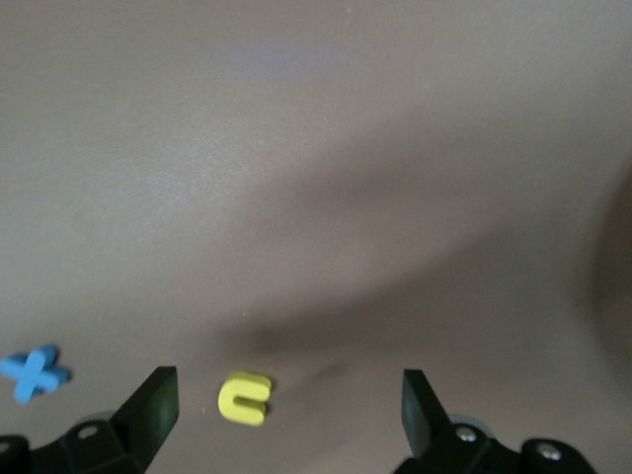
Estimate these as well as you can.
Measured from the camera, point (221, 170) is 17.9cm away.
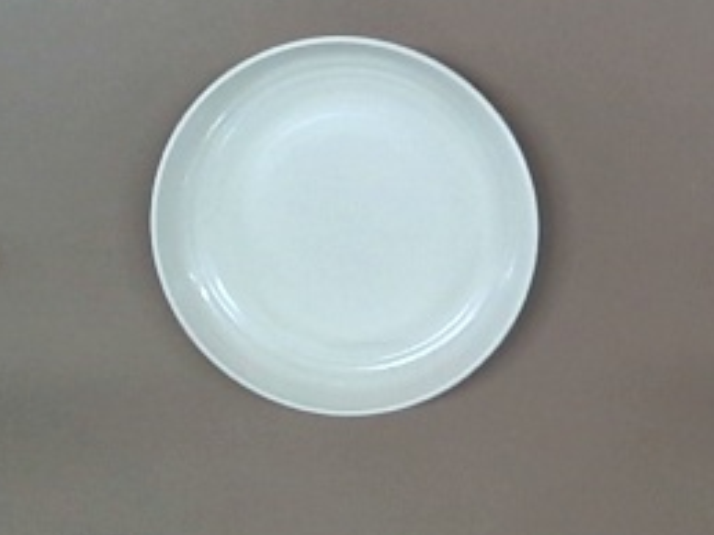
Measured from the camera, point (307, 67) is 54.7cm away.
